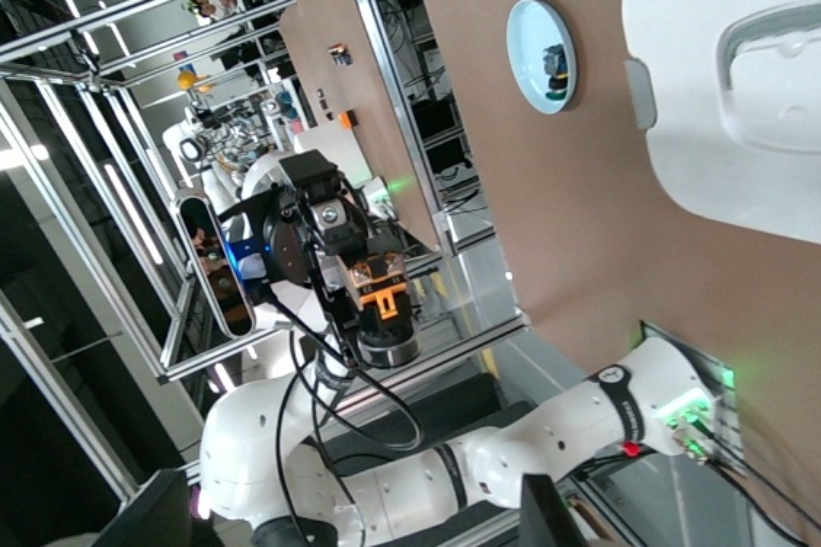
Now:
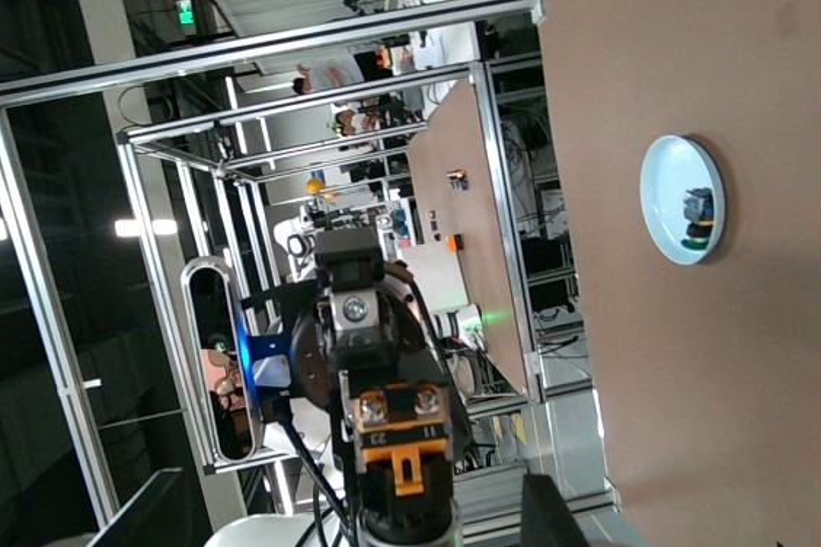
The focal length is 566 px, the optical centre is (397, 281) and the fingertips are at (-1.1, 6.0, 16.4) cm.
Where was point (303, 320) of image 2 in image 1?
[275, 225]
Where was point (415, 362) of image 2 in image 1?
[376, 241]
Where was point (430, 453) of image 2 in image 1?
[397, 292]
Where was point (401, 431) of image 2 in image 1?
[380, 283]
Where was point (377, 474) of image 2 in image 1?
[370, 310]
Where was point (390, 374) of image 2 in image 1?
[364, 252]
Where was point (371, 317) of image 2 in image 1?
[341, 218]
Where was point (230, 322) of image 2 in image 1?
[216, 236]
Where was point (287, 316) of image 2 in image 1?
[256, 223]
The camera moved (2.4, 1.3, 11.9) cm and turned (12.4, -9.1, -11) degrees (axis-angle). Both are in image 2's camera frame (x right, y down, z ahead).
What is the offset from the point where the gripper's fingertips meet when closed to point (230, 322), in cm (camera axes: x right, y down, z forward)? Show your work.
Match in image 1: (216, 236)
Lens distortion: small
With the camera's turn undone = (216, 236) rotated by (-12.4, 9.1, 11) degrees = (311, 334)
Disparity in x = 311 - 230 = 81 px
Pixels from centre = 311 - 397 = -86 px
Depth = (focal length × move right - pixels from centre × move ahead) / disparity = (566 × 2.4 - (-86) × 11.9) / 81 = (1358.4 - (-1023.4)) / 81 = 2381.8 / 81 = 29.4 cm
Right of the camera = (x - centre x) × depth / focal length = (230 - 397) × 29.4 / 566 = -8.7 cm
Down from the camera = (y - centre y) × depth / focal length = (322 - 281) × 29.4 / 566 = 2.1 cm
Offset = (right, down, depth) - fingertips = (-8.7, 2.1, 29.4) - (-1.1, 6.0, 16.4) = (-7.6, -3.9, 13.0) cm
Would closing now pinch that exact spot? no
